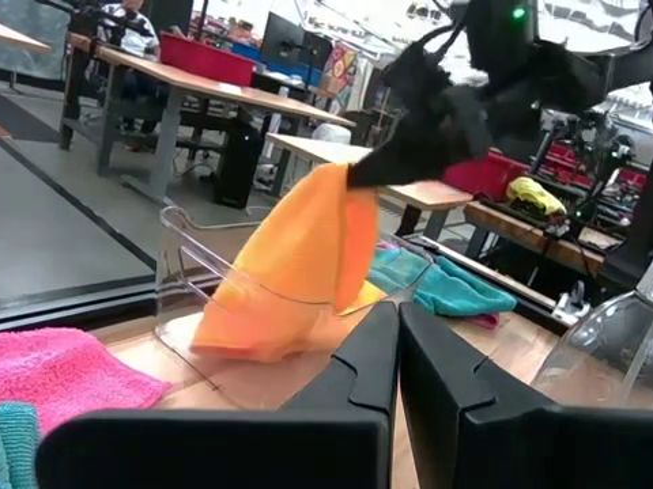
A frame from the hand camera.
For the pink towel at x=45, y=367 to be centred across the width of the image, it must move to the right.
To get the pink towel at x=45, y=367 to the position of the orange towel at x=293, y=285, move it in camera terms 6.1 inches to the right, 1.9 inches up and 2.8 inches forward.
